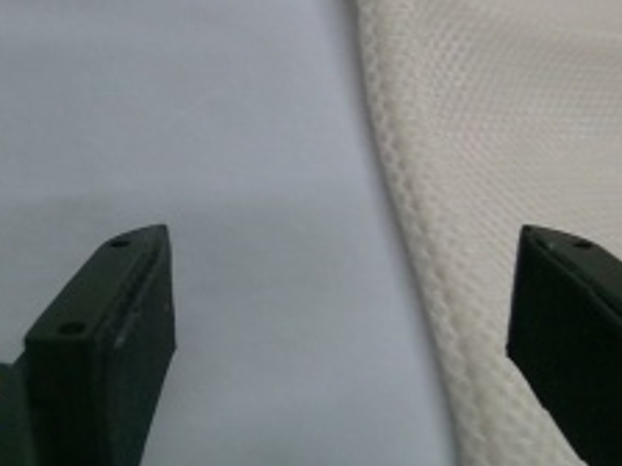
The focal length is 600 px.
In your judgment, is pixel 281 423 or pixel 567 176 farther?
pixel 567 176

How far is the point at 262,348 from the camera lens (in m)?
0.15

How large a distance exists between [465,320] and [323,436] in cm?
5.7

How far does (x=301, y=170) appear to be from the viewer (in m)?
0.17

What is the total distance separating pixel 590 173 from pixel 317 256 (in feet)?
0.41

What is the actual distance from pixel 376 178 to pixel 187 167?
0.06 m

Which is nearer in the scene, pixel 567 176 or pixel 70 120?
pixel 70 120

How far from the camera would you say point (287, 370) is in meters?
0.15

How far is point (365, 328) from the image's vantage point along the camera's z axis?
165mm

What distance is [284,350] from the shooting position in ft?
0.50

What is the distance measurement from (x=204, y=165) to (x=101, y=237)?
35 mm

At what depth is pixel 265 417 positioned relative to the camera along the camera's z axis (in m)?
0.14

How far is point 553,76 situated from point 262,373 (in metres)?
0.18

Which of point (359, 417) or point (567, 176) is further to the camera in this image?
point (567, 176)

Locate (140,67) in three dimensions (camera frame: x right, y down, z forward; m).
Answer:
(-0.047, -0.045, 0.162)

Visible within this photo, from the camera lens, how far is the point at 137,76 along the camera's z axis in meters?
0.16

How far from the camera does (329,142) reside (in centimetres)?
18.2

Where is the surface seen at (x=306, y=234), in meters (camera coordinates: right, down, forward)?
(-0.001, 0.000, 0.169)

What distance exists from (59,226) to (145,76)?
0.162ft

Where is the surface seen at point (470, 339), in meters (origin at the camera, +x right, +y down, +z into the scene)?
(0.046, 0.031, 0.176)

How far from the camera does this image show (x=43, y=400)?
68 millimetres
